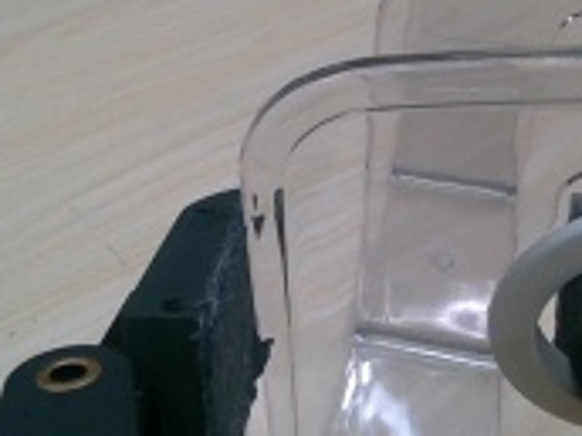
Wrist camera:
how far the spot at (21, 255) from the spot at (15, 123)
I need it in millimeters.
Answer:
84 mm.
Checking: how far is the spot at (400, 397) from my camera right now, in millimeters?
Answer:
212 mm.
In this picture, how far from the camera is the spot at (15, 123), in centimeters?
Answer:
32.4 cm.
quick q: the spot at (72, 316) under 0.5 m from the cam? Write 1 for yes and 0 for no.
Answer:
1
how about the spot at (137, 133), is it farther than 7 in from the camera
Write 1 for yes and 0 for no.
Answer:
1
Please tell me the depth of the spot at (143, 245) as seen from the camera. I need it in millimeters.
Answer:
266 mm.
